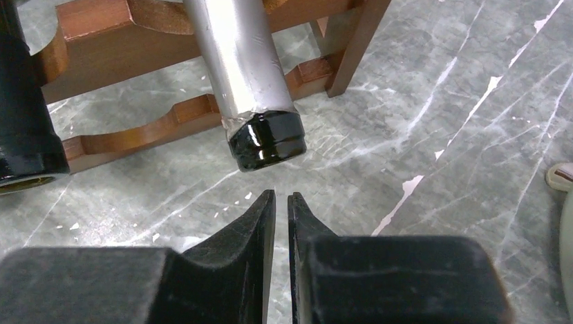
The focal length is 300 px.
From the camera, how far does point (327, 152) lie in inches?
10.01

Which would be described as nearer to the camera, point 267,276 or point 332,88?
point 267,276

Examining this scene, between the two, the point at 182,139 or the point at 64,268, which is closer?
the point at 64,268

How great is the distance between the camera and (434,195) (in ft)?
0.81

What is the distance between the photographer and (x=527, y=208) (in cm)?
24.6

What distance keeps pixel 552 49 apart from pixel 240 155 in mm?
317

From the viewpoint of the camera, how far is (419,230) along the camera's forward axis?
245 millimetres

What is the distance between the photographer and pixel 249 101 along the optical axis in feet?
0.34

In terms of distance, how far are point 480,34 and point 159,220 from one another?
0.33 meters

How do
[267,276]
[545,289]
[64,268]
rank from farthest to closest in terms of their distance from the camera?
[545,289]
[267,276]
[64,268]

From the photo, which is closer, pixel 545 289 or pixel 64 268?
pixel 64 268

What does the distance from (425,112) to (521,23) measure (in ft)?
0.42

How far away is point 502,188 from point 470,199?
2.9 cm

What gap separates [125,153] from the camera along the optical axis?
24.3 cm

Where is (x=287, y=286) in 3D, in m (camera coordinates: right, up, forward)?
(0.001, -0.100, 0.241)

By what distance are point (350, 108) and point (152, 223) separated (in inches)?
7.59

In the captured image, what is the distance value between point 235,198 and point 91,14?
16.8cm

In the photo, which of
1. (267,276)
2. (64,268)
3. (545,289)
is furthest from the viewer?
(545,289)

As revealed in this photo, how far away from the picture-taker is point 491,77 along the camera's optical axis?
0.856 feet

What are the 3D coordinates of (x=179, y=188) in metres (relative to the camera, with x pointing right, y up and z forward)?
(-0.089, -0.022, 0.252)

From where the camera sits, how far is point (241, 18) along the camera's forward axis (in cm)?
10.5

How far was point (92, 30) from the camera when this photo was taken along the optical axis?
0.353 feet

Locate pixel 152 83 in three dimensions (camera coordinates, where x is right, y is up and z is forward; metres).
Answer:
(-0.117, 0.069, 0.264)
